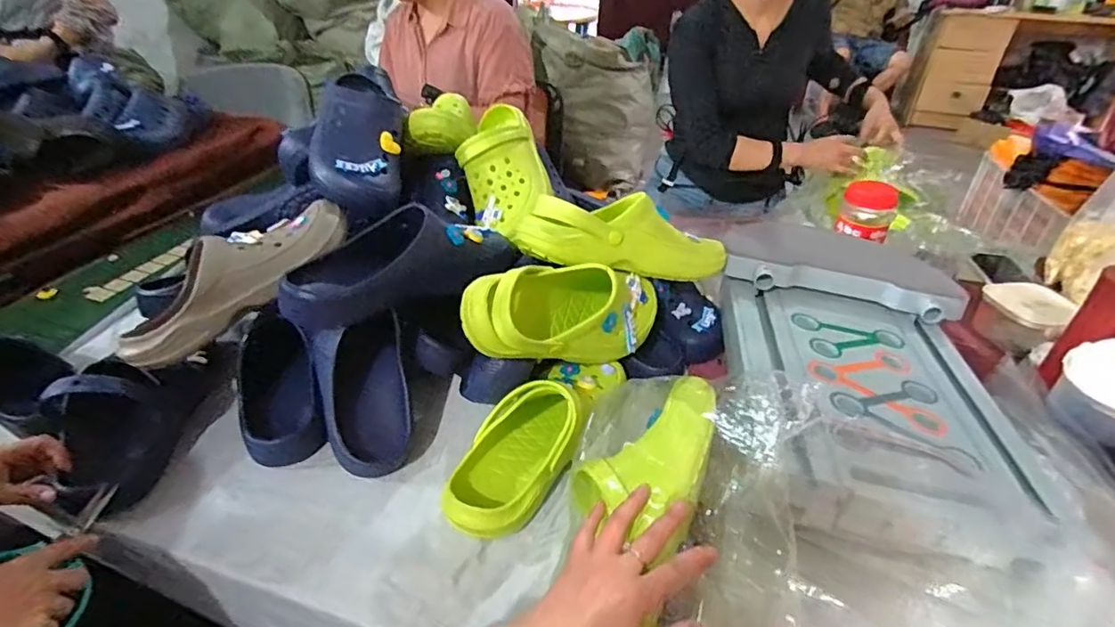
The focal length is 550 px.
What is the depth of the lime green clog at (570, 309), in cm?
66.2
